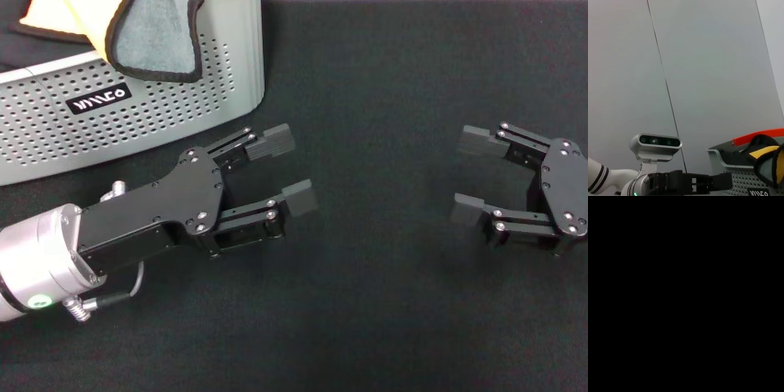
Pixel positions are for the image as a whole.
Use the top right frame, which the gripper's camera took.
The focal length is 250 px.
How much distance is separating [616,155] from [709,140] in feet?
0.95

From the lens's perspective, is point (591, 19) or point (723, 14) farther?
point (723, 14)

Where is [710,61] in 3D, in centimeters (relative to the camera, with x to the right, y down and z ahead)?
(8.3, -12.2, 83.0)

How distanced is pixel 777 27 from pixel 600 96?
0.61m

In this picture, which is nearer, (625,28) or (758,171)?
(758,171)

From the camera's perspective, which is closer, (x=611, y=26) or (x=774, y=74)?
(x=611, y=26)

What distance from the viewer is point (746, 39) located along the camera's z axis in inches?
34.21

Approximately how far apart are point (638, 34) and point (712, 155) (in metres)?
0.43

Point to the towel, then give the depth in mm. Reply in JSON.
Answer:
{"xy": [778, 157], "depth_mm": 401}

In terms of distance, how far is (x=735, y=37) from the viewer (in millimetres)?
857

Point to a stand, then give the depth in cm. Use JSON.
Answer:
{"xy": [649, 167], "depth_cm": 42.5}

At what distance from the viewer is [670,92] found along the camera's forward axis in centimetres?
79.3

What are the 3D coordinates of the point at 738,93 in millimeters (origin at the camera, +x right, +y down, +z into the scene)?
(182, -15, 848)

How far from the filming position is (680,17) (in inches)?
31.78

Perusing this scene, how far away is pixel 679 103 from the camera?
798mm

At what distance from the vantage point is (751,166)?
491 mm

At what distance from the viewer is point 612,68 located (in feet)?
2.44

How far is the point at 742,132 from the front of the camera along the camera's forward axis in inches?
33.10
